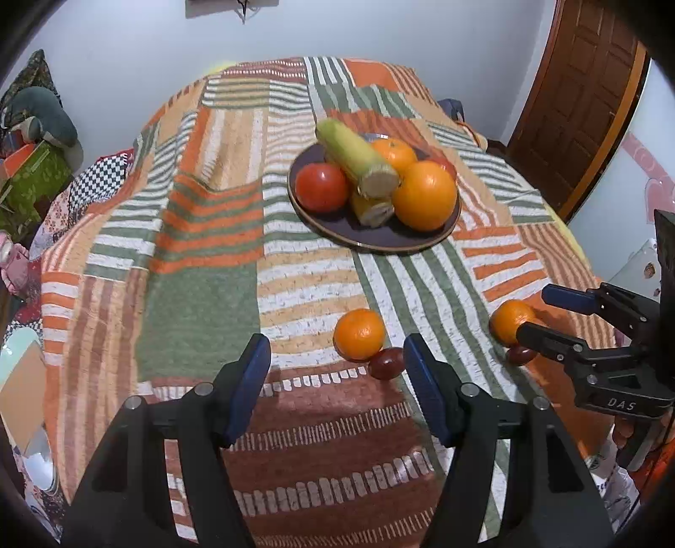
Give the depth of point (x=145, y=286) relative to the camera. About 7.1 in.
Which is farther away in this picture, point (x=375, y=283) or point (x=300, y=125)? Point (x=300, y=125).
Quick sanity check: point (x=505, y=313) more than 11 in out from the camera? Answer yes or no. No.
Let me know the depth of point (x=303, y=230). About 9.4 in.
